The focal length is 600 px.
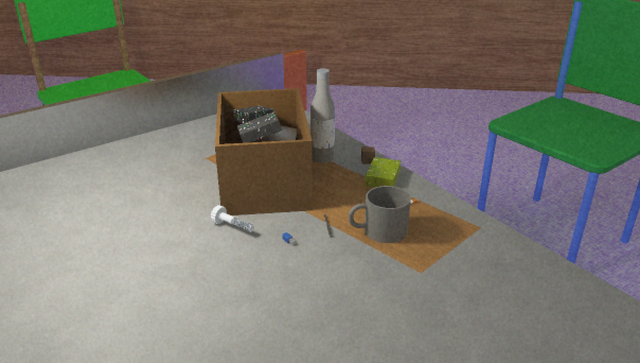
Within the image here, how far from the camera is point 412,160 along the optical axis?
9.542 ft

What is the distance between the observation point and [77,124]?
1.553 meters

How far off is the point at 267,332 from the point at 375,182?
0.526 metres

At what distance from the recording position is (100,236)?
1.242 m

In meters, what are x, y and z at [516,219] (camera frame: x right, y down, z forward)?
(0.789, 0.152, 2.474)

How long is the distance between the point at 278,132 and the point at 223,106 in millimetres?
181

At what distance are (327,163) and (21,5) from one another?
155.3 cm

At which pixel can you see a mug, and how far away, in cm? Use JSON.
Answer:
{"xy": [385, 219], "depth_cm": 119.7}

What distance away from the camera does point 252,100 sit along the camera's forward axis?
1495mm

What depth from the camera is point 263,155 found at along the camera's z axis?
1.248 m

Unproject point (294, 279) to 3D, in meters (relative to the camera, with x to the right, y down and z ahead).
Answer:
(-0.049, 0.183, 1.123)

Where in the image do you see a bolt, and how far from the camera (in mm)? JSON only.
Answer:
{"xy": [223, 217], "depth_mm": 1264}

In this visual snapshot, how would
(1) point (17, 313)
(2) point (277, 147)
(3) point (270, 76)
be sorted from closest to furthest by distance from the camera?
(1) point (17, 313) → (2) point (277, 147) → (3) point (270, 76)

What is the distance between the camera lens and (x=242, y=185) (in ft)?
4.189

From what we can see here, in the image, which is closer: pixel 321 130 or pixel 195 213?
pixel 195 213

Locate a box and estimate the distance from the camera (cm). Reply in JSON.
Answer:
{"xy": [383, 172], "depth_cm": 142.2}

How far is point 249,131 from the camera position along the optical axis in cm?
132.6

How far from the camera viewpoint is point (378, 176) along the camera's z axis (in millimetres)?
1404

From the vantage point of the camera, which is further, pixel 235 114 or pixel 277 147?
pixel 235 114

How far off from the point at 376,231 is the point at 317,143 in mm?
361
